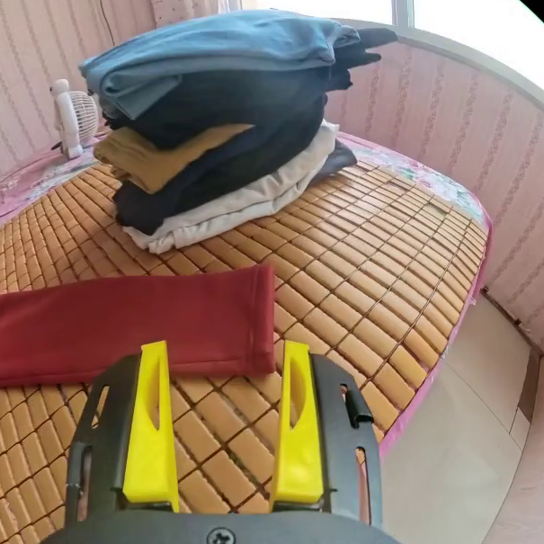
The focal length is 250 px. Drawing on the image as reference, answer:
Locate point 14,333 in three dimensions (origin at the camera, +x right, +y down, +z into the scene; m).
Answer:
(-0.307, 0.051, 0.194)

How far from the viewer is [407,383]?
0.187 metres

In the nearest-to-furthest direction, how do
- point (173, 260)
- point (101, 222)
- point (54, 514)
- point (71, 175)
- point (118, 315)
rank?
1. point (54, 514)
2. point (118, 315)
3. point (173, 260)
4. point (101, 222)
5. point (71, 175)

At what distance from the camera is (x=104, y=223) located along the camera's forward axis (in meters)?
0.348

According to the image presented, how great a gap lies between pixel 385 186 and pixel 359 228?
162mm

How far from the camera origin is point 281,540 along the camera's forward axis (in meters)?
0.032

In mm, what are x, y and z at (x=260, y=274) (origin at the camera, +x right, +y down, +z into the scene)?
(-11, 2, 249)

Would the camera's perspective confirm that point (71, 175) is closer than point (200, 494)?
No

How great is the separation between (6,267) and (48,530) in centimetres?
44.5

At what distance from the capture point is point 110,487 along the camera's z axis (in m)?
0.038

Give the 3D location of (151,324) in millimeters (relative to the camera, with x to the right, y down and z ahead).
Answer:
(-111, 45, 212)

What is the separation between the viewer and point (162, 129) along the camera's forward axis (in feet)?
0.683

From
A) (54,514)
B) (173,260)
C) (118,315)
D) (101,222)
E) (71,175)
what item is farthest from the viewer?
(71,175)

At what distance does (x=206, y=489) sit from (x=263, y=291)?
0.172 m

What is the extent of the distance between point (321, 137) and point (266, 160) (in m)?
0.091

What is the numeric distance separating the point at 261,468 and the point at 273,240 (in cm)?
23.4

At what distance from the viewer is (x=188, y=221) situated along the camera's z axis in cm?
28.2

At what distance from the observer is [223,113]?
0.217 m

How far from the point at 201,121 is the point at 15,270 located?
1.285 feet

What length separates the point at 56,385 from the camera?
163 millimetres

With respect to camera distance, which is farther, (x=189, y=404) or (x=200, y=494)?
(x=189, y=404)

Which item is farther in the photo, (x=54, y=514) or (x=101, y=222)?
(x=101, y=222)

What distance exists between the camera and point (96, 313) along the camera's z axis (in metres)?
0.218
